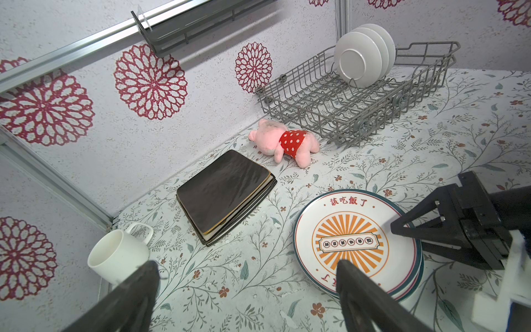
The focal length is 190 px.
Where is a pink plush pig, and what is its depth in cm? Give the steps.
Location: (277, 141)
Opposite edges: (277, 162), (288, 129)
Apparent span = √((288 - 277)² + (162 - 129)²) = 35 px
Actual span ≈ 9.1 cm
Depth = focal length · actual span / apparent span = 190 · 9.1 / 35 = 49.4 cm
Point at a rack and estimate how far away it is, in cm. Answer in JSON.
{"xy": [308, 98], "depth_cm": 75.2}
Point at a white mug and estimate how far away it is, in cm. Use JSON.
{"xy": [119, 254], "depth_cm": 39.0}
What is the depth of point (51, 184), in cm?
53.8
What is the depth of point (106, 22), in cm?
48.3
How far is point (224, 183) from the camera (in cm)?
47.5
